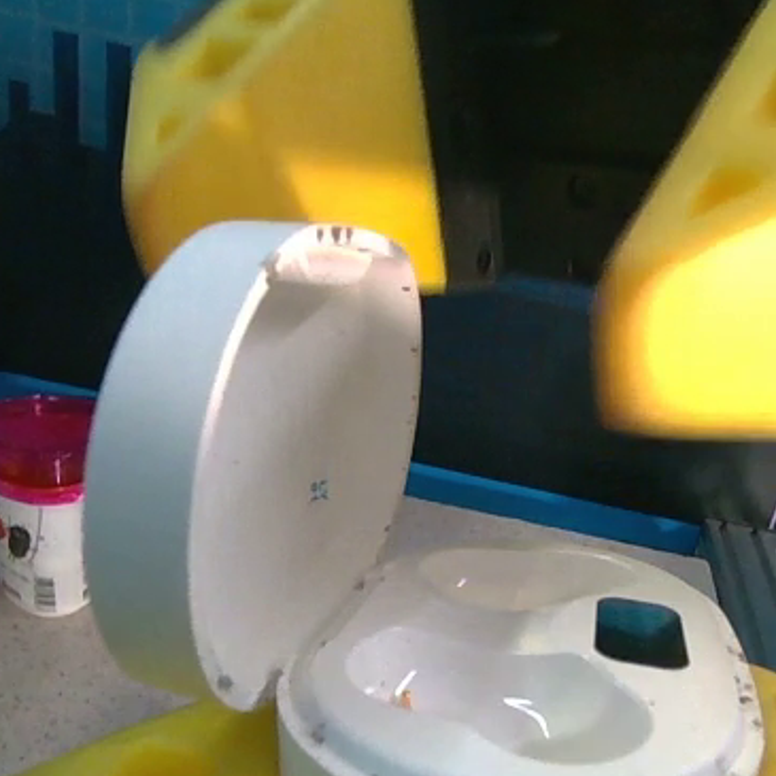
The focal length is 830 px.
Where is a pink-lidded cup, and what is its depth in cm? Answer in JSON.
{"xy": [24, 502], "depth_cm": 43.4}
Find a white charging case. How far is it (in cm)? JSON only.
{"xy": [513, 726], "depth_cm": 6.0}
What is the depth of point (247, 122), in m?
0.101
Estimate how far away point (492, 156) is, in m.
0.153
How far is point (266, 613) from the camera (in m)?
0.065
